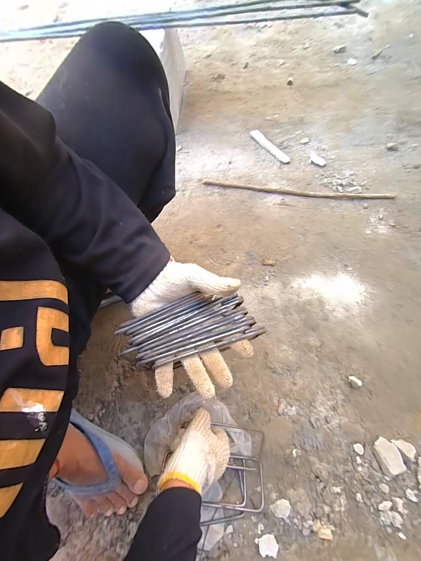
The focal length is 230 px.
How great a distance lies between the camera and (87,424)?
1.387ft

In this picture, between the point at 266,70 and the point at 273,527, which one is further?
the point at 266,70

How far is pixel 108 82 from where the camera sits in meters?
0.268

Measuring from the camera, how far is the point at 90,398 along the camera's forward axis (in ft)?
1.471

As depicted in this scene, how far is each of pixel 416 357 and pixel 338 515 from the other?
13.31 inches

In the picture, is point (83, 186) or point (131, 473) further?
point (131, 473)

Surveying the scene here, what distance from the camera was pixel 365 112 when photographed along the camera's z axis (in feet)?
2.319

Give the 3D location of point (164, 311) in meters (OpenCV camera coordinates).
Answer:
(-0.056, 0.038, 0.283)

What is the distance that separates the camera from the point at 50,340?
0.171 m

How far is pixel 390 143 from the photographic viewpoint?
0.670 metres

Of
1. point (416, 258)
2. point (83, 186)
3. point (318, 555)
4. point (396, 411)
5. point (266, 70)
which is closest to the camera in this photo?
point (83, 186)

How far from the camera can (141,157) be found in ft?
0.992

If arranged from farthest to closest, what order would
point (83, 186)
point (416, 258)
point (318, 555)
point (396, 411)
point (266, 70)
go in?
point (266, 70) → point (416, 258) → point (396, 411) → point (318, 555) → point (83, 186)

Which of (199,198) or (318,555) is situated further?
(199,198)

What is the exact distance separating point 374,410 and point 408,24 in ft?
4.099

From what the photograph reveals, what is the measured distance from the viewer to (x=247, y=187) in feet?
2.091

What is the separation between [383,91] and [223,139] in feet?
1.759

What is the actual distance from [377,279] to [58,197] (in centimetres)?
63.3

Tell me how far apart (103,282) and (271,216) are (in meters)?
0.472

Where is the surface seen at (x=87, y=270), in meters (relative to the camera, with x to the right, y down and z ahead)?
(-0.142, -0.012, 0.271)

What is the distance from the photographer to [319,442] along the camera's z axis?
44.0cm

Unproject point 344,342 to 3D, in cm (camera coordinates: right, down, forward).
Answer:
(29.2, 13.4, 51.0)

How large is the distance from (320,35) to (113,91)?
3.035 ft
